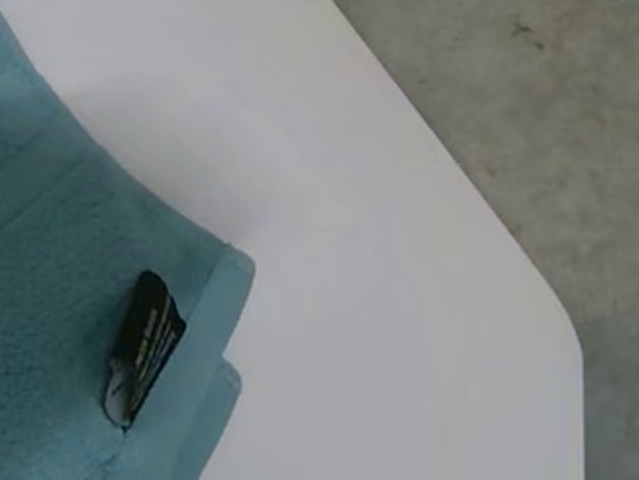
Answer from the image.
**Find the depth of the surface at <634, 26>. Use inches. No need to be exact.**
Estimated at 22 inches.

**Find the depth of the surface at <549, 435>. Use inches. No need to be exact.**
Estimated at 20 inches.

**Find the depth of the surface at <469, 53>. Use inches. No need to be exact.**
Estimated at 24 inches.

**Find the depth of the surface at <496, 110>. Use inches. No need to be exact.**
Estimated at 24 inches.

